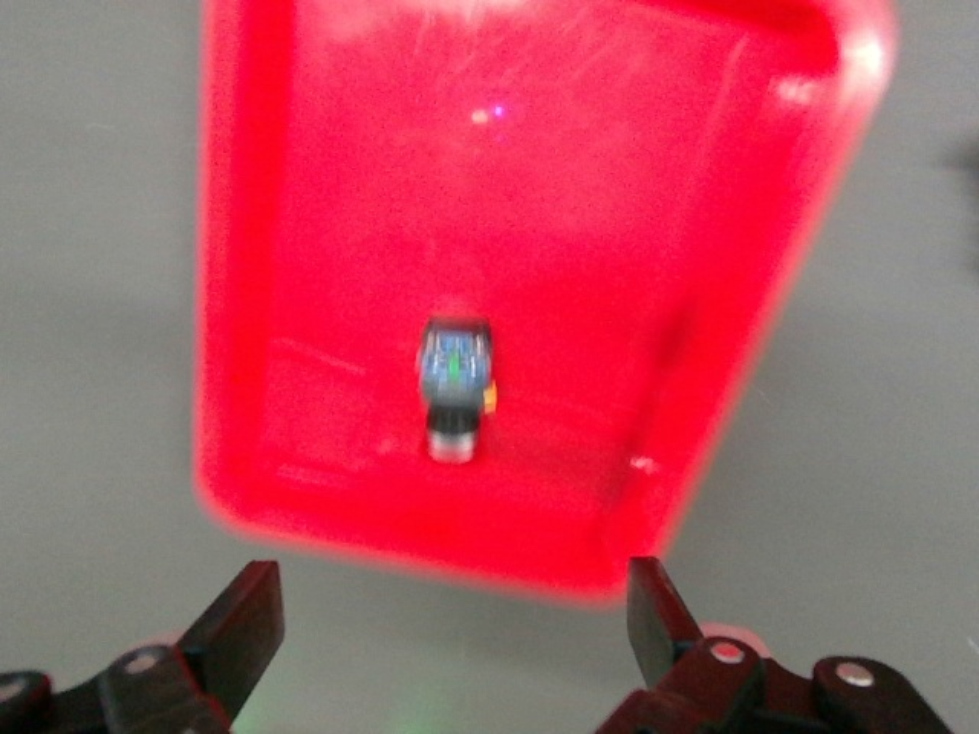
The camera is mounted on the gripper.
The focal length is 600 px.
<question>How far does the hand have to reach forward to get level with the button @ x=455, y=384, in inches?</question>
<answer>4.9</answer>
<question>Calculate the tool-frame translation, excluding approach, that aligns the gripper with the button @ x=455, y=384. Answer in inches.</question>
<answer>left by 0.3; up by 1.8</answer>
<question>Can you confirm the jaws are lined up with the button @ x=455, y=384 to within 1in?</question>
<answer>No.</answer>
